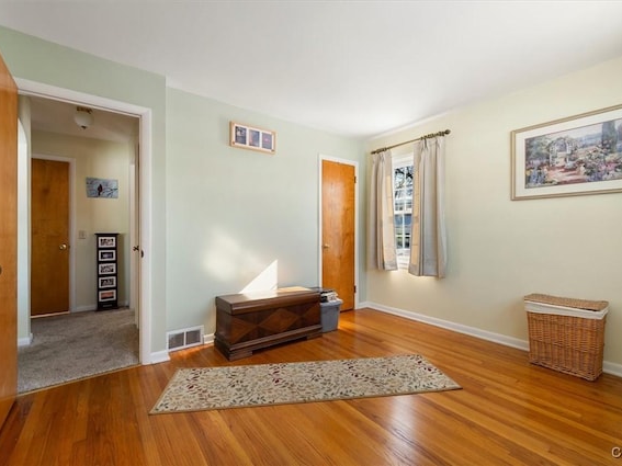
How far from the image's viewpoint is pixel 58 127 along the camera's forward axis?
12.7 feet

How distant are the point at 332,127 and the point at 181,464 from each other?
11.9ft

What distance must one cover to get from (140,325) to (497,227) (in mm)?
3455

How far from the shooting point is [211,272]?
9.88 ft

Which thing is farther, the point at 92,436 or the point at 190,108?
the point at 190,108

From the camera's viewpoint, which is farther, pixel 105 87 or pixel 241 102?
pixel 241 102

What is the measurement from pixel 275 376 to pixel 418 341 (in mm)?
1567

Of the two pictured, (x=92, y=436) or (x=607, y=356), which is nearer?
(x=92, y=436)

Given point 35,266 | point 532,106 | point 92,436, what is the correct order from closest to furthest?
1. point 92,436
2. point 532,106
3. point 35,266

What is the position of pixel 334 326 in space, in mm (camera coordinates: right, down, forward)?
(257, 1060, 3435)

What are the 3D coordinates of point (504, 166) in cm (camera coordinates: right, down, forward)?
(190, -66, 301)

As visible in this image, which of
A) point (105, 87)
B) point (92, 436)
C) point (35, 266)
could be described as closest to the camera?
point (92, 436)

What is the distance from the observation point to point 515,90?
2.90 metres

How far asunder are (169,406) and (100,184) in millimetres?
3791

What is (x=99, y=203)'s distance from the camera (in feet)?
14.4

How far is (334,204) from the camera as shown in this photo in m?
4.14

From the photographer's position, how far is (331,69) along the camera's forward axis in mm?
2511

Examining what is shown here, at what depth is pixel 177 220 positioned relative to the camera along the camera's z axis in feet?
9.19

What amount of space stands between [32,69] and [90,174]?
2.59 metres

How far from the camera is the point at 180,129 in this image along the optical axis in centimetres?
282

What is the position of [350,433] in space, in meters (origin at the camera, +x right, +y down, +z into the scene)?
(0.21, 1.10, 1.65)

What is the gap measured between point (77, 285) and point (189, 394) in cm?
333

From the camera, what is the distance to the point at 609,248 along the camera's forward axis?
2.42 metres
